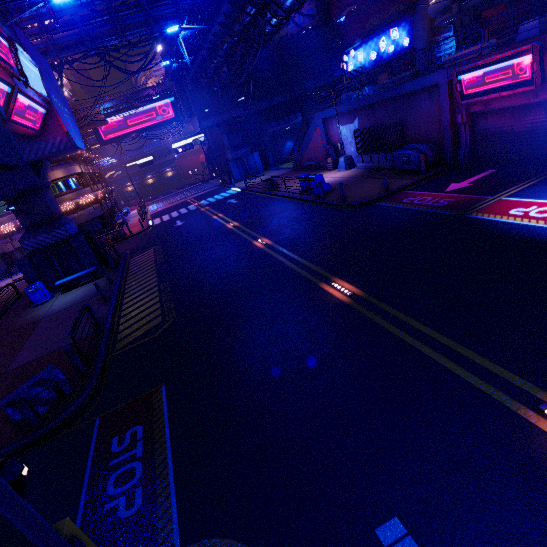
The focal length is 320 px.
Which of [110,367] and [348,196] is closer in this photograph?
[110,367]

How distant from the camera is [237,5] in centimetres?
2076

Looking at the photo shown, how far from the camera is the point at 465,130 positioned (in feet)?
56.6

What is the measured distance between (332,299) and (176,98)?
40183mm

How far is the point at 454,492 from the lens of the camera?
4.40m

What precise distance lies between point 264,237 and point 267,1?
555 inches

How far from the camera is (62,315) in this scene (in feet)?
50.4

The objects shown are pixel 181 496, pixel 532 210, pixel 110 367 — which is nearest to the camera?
pixel 181 496

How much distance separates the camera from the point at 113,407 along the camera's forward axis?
26.6 ft

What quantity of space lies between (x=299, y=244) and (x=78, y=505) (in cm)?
1176

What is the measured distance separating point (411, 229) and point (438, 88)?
9821mm

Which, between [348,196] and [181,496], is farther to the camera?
[348,196]

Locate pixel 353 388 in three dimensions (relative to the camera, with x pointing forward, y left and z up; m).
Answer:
(6.48, -1.60, -2.33)

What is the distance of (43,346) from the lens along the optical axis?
1259cm

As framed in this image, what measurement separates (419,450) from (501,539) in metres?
1.32

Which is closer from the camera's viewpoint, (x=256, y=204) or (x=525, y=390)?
(x=525, y=390)

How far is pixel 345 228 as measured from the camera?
14887 mm

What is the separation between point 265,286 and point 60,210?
17.2m

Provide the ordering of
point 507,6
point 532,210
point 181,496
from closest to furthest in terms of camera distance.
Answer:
point 181,496 → point 532,210 → point 507,6

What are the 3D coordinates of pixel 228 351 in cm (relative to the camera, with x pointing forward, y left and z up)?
(887, 128, -220)

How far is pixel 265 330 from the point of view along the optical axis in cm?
928

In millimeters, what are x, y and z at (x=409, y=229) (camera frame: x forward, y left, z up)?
(12660, -5202, 1676)

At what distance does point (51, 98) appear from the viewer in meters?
16.9
